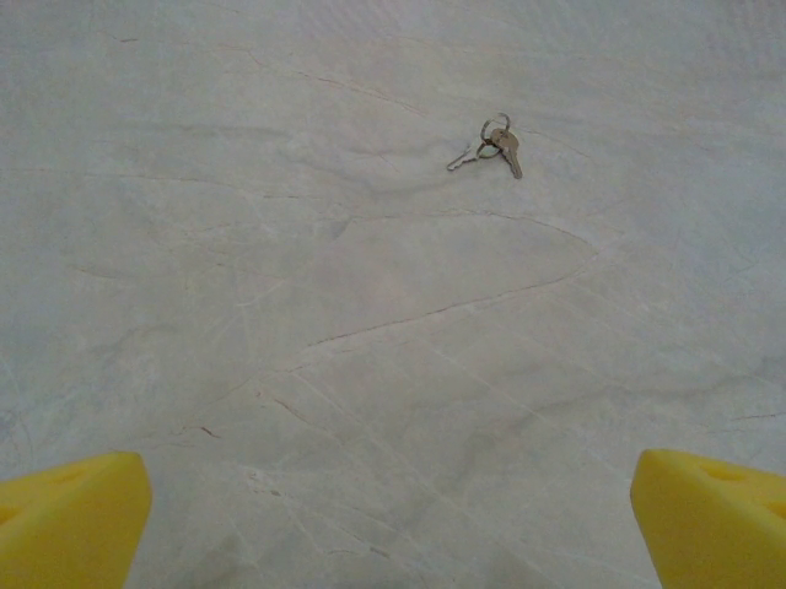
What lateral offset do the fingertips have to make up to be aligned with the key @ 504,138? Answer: Best guess: 5.5 centimetres to the right.
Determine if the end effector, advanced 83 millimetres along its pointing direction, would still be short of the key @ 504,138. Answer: yes
